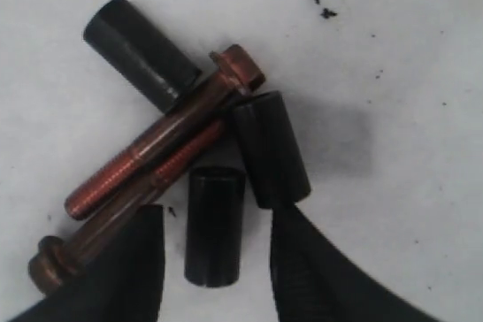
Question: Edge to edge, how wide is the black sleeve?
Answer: 0.7in

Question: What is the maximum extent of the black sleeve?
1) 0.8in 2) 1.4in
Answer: 2

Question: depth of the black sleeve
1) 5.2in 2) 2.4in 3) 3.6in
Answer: 1

